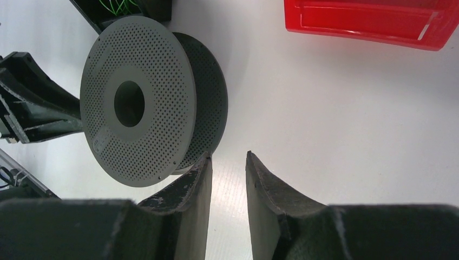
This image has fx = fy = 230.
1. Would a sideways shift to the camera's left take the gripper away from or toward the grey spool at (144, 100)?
toward
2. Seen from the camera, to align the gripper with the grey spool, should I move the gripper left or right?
left
